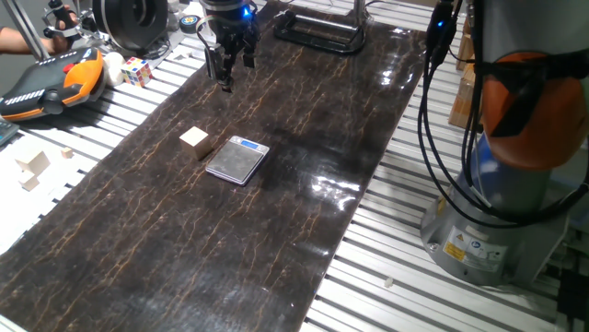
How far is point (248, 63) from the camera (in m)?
0.866
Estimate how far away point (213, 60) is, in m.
0.742
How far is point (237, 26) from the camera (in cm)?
72.6
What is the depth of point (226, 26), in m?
0.721
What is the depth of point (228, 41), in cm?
75.2
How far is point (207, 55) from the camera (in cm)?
74.0
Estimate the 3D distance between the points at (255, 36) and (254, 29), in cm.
1.5
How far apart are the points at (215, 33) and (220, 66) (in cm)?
5.7
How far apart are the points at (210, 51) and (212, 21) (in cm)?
4.9
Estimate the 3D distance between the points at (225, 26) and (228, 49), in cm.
4.8
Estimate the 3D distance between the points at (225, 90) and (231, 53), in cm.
7.4
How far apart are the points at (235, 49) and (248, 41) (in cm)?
5.1
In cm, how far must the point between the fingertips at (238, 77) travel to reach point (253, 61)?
4.7
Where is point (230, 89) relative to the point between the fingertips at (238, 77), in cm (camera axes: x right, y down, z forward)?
-1.1, 3.0, -3.5
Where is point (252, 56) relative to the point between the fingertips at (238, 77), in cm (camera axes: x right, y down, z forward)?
2.7, -4.3, 0.3
